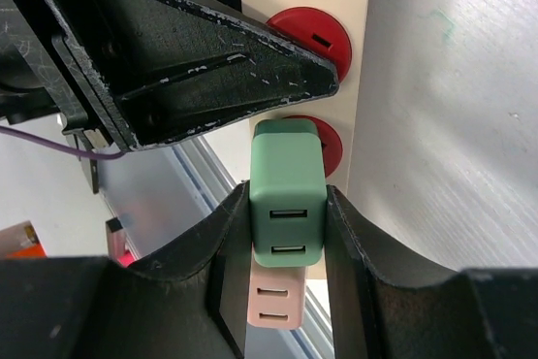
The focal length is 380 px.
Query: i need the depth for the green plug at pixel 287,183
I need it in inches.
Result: Approximately 5.0 inches
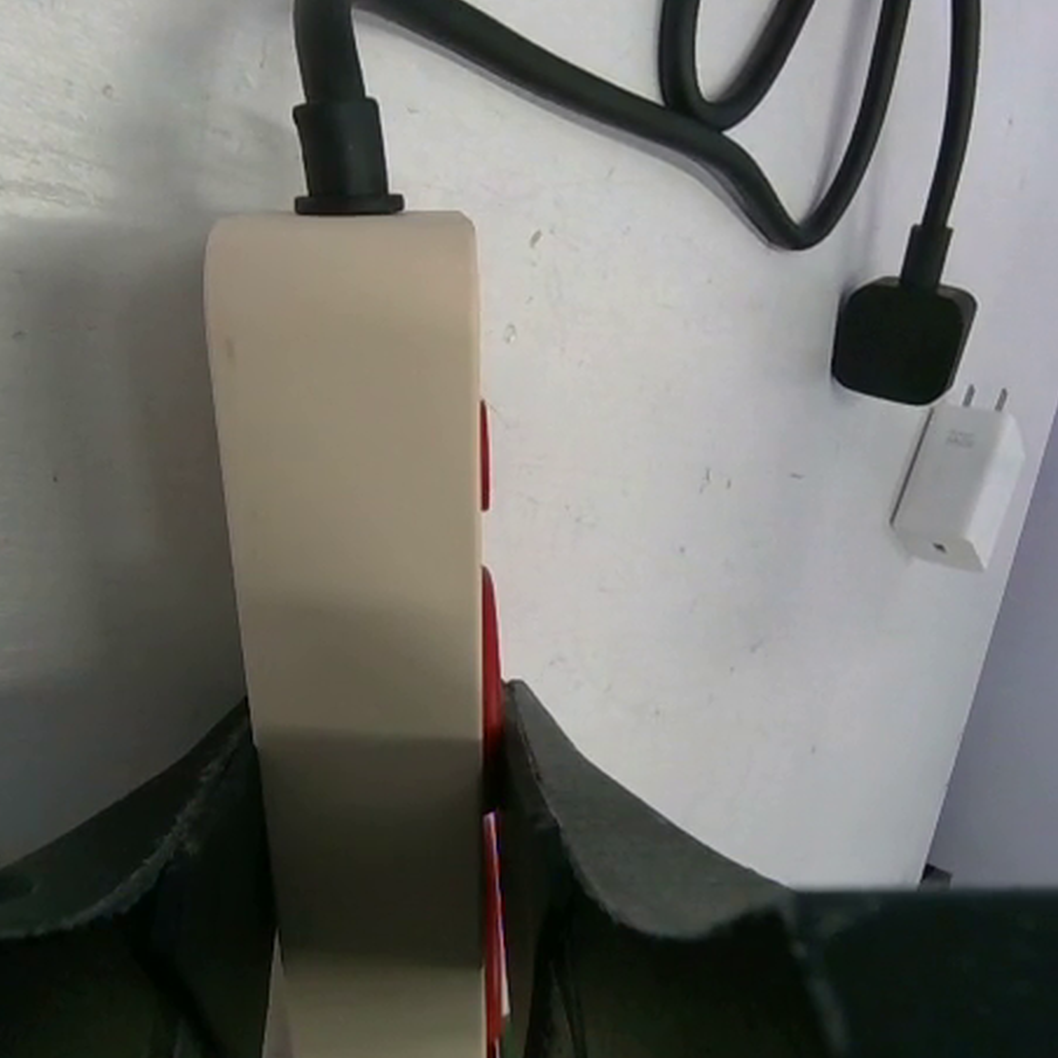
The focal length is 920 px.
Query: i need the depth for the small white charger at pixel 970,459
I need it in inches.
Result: Approximately 14.4 inches
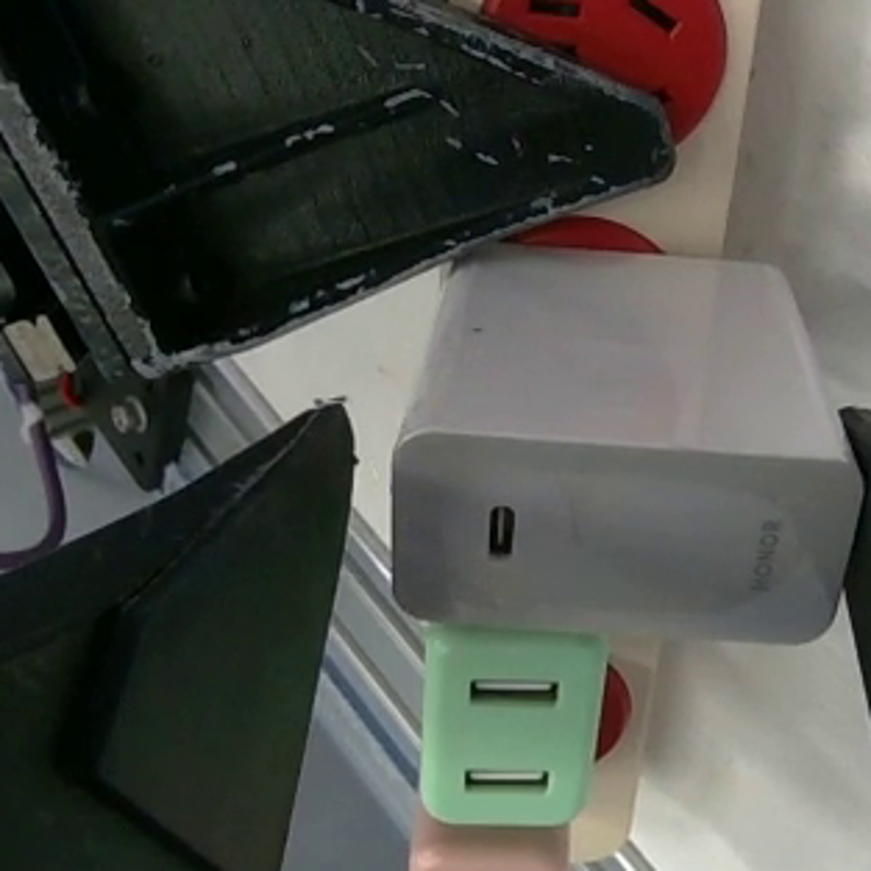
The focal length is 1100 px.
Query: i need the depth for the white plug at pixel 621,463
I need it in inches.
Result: Approximately 4.8 inches
